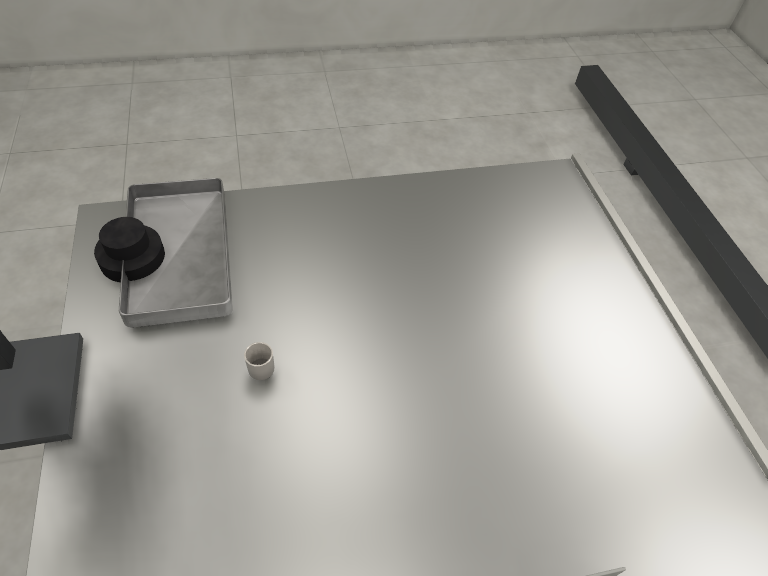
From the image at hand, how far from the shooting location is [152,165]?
319.8 centimetres

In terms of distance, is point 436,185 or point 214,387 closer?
point 214,387

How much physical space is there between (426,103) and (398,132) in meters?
0.36

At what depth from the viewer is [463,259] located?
178.0 centimetres

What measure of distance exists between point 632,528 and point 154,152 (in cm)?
296.3

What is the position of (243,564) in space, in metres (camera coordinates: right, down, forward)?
(-0.291, 0.572, 1.220)

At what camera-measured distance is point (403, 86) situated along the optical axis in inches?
150.07

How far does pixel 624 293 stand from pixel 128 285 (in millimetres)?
1418

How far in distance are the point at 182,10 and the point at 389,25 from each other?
1.32 m

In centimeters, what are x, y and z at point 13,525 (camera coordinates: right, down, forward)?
(-127.5, 81.8, 203.0)

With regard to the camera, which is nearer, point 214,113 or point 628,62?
point 214,113

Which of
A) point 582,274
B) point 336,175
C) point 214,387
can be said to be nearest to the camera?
point 214,387

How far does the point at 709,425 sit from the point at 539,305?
51.9 centimetres

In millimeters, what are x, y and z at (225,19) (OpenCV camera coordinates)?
(-998, -1690, 3713)

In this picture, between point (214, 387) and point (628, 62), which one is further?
point (628, 62)

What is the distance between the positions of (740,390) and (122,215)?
8.360ft

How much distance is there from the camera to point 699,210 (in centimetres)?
298.6

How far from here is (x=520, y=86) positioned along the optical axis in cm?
389.8

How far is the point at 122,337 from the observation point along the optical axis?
1537 mm

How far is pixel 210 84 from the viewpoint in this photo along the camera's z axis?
145.32 inches

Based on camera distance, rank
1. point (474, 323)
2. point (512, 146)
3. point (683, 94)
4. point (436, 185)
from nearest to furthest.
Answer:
point (474, 323) < point (436, 185) < point (512, 146) < point (683, 94)

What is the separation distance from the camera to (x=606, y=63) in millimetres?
4145

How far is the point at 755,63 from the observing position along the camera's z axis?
427.6 centimetres
